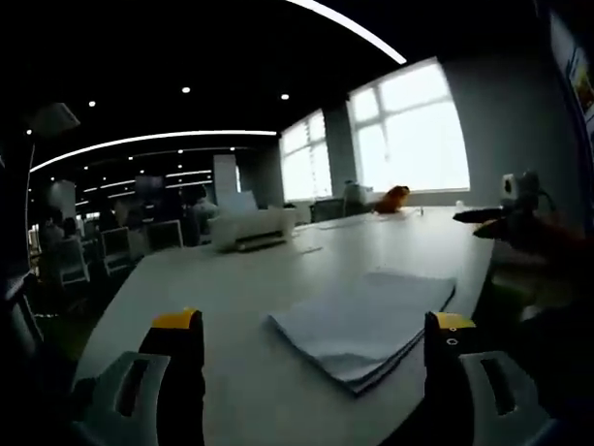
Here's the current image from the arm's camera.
Assess if the table @ (272,277) is at a larger distance from the camera than the papers @ (364,326). Reply YES or NO.
YES

Assess if the printer @ (253,229) is at a larger distance from the camera than the spot at pixel (210,382). Reply YES or NO.
YES

Assess if the spot at pixel (419,325) is at a larger distance from the camera than the spot at pixel (480,187). Reply YES or NO.
NO

Assess if the spot at pixel (323,274) is at a larger distance from the camera than the spot at pixel (173,303). Reply YES or NO.
YES

Assess if the spot at pixel (213,265) is at a larger distance from the camera than the spot at pixel (461,178). Reply YES or NO.
NO

